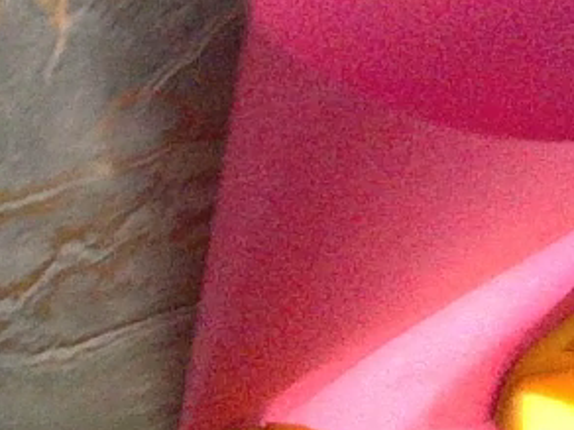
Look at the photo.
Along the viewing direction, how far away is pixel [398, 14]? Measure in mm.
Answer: About 78mm
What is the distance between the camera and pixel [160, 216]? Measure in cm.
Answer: About 7.1cm
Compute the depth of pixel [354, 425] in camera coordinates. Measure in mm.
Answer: About 108mm
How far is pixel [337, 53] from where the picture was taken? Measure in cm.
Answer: About 7.5cm
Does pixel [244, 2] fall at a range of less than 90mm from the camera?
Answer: Yes
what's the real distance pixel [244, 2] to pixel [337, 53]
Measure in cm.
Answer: About 1.2cm
